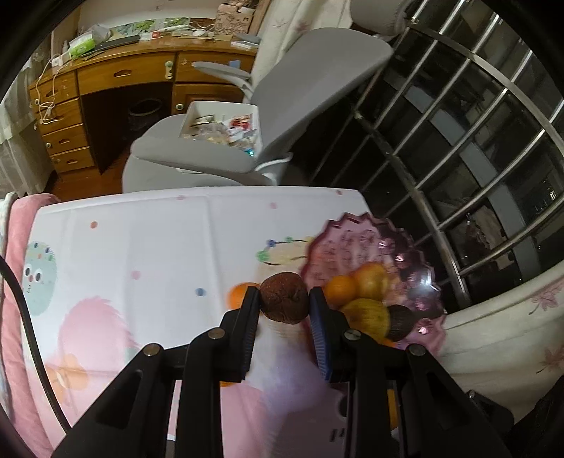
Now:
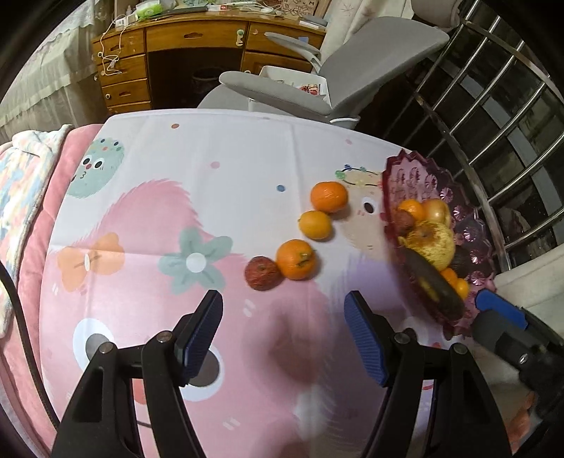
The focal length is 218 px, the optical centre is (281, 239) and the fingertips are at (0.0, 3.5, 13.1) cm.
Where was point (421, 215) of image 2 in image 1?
[351, 293]
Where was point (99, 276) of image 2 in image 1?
[74, 391]
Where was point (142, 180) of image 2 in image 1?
[78, 299]
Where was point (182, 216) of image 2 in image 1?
[120, 337]
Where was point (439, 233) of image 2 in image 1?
[367, 320]
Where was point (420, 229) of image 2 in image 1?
[348, 313]
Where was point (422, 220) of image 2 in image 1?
[353, 298]
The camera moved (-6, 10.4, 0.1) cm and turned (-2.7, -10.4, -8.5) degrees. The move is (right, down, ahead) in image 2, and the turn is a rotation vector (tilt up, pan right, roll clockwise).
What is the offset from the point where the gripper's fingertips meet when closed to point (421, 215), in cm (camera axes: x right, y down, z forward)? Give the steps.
Match in image 1: (351, 293)
Lens distortion: too large to triangulate
Depth by eye ≈ 24.1 cm
Right of the camera ≈ 18.3 cm
Down from the camera ≈ -3.1 cm
Offset = (right, down, depth) - fingertips = (18.3, -3.1, 24.1) - (0.0, 3.5, 13.1) = (18.3, -6.6, 11.0) cm
Between the fingers? no
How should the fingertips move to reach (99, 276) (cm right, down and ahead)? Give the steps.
Match in image 1: (74, 391)
Lens distortion: too large to triangulate
Depth by eye ≈ 17.1 cm
Right of the camera ≈ -19.6 cm
Down from the camera ≈ 4.0 cm
Offset = (right, down, depth) - fingertips = (-19.6, 4.0, 17.1) - (0.0, 3.5, 13.1) = (-19.6, 0.5, 4.0) cm
Between the fingers? no
